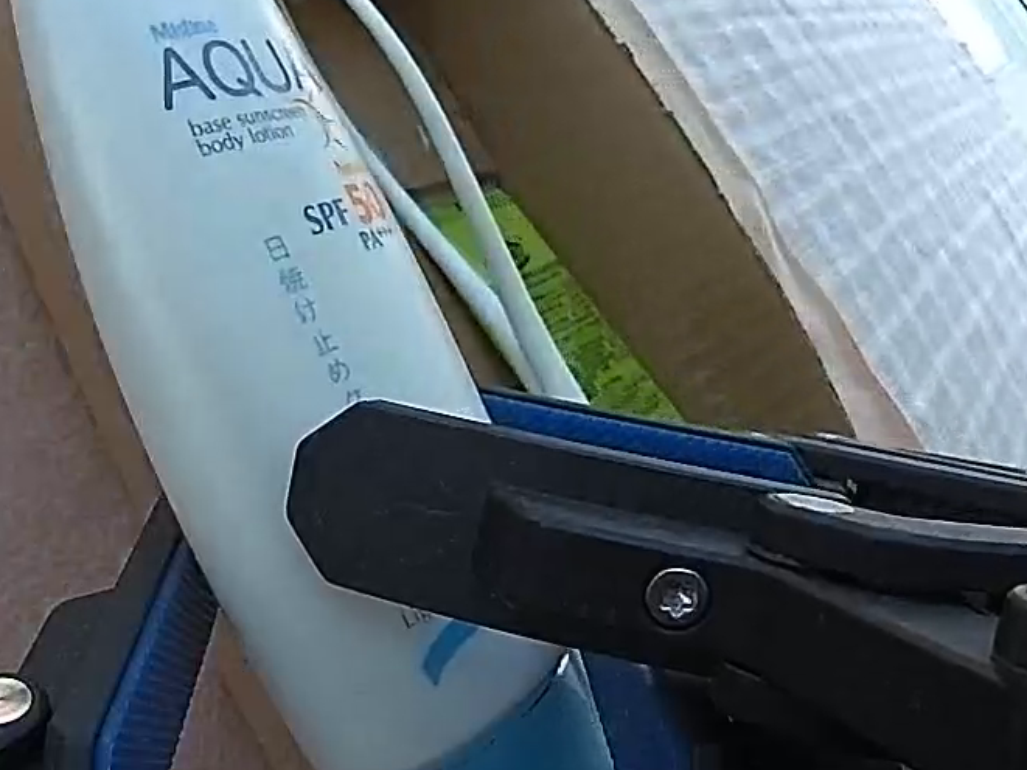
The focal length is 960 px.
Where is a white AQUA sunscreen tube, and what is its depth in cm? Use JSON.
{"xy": [249, 275], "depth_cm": 10.2}
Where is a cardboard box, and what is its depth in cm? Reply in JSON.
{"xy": [550, 107], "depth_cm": 29.6}
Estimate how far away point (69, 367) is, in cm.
20.6
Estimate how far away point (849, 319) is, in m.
0.418
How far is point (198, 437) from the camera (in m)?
0.098
